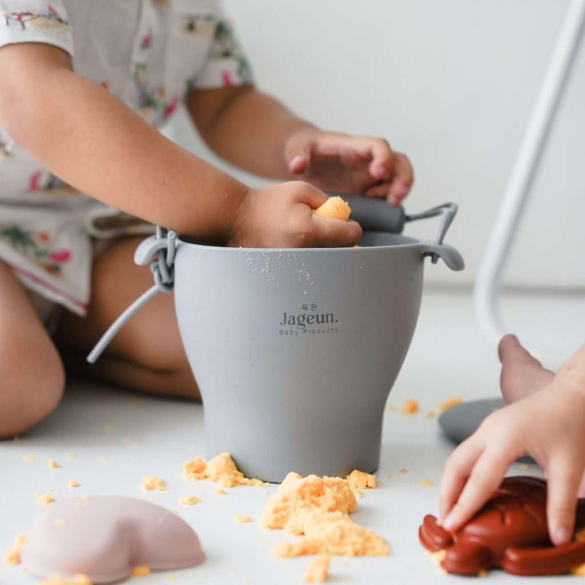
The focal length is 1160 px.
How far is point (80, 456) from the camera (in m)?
0.676
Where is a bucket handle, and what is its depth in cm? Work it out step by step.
Pixel: (165, 267)
Endpoints: (86, 358), (455, 209)
Span in pixels = sqrt((455 - 86)^2 + (358 - 209)^2) = 398 px
Physical span: about 22.2 cm
Depth = focal length * physical span / span in pixels = 1160 * 22.2 / 398 = 64.7 cm
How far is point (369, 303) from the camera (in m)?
0.606
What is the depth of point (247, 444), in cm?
63.3
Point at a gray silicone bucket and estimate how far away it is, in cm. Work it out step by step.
Pixel: (298, 346)
Endpoints: (204, 431), (455, 208)
Span in pixels = sqrt((455 - 204)^2 + (431 - 208)^2) = 336 px
Physical span: about 17.7 cm
Depth = focal length * physical span / span in pixels = 1160 * 17.7 / 336 = 61.1 cm
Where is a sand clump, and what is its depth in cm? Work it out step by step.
Pixel: (318, 518)
Endpoints: (269, 498), (388, 547)
Span in pixels = sqrt((388 - 269)^2 + (547 - 498)^2) = 129 px
Physical span: about 6.3 cm
Depth = focal length * physical span / span in pixels = 1160 * 6.3 / 129 = 56.7 cm
